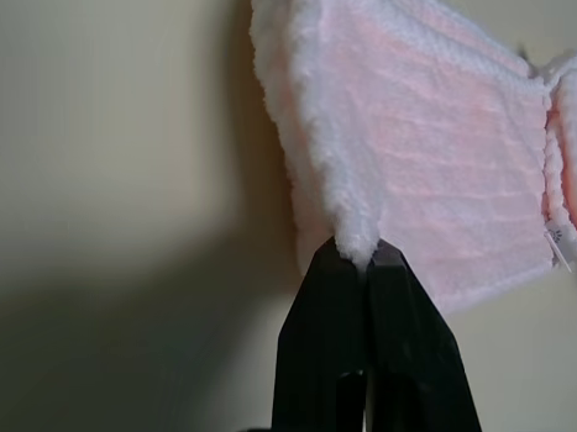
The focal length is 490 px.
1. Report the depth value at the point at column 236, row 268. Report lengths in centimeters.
Depth: 12.6 centimeters.
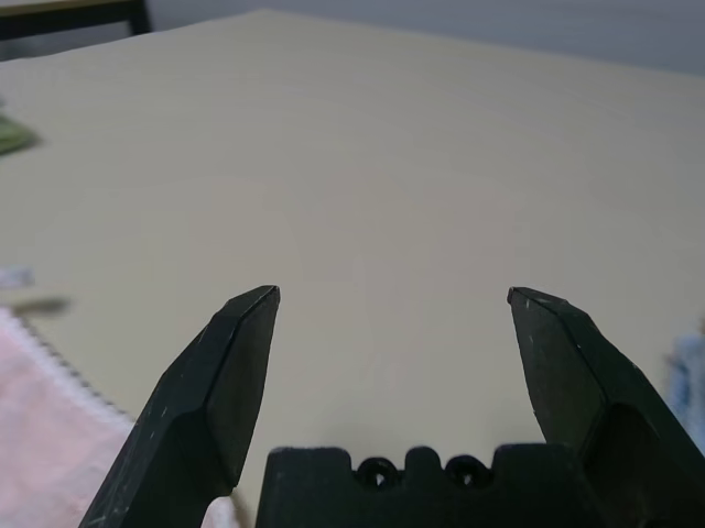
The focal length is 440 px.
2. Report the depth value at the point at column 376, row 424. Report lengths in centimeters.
Depth: 21.3 centimeters.
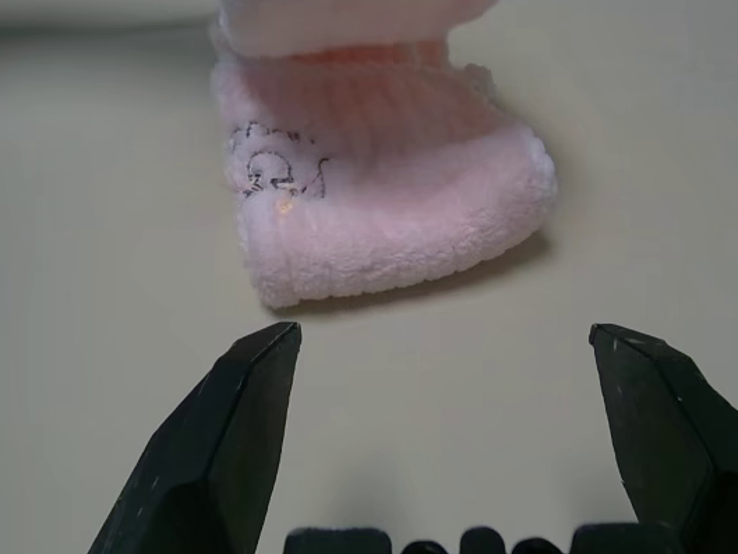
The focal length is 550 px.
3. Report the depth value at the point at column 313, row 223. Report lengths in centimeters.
Depth: 21.8 centimeters.
